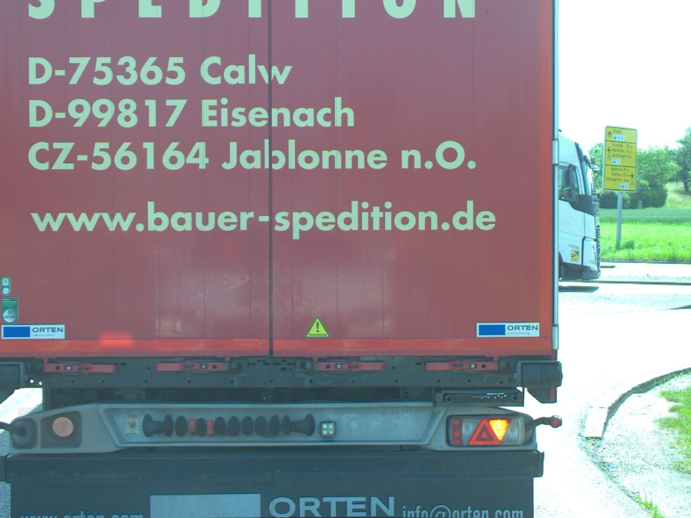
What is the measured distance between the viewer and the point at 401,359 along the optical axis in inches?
256

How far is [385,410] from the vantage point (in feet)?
28.6

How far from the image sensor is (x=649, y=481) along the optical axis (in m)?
9.43

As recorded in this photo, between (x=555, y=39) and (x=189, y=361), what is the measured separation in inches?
84.1

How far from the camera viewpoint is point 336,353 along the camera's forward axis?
649cm

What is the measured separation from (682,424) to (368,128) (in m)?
5.91

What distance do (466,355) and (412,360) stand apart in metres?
0.24

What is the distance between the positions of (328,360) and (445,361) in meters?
0.51

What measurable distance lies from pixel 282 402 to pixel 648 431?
3.41 meters

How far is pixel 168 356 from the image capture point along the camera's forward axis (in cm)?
644

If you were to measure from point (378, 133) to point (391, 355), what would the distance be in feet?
3.21

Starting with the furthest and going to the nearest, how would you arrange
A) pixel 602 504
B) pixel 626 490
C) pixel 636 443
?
pixel 636 443, pixel 626 490, pixel 602 504

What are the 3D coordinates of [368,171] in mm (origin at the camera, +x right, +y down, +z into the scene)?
(103, -394, 6698)

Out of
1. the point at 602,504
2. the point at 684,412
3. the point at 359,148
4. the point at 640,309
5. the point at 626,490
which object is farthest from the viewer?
the point at 640,309

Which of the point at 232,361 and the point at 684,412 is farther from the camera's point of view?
the point at 684,412

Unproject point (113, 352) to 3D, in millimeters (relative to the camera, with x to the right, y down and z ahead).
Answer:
(-1009, 404, 6422)

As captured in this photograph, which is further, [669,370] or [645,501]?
[669,370]

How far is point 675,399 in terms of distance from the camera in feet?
44.0

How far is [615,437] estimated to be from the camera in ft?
35.5

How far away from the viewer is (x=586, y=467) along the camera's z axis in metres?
9.50

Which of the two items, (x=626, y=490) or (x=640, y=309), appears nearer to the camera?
(x=626, y=490)

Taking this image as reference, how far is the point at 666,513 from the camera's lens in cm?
835

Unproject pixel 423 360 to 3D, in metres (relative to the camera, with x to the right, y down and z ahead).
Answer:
(0.34, 0.44, 6.51)
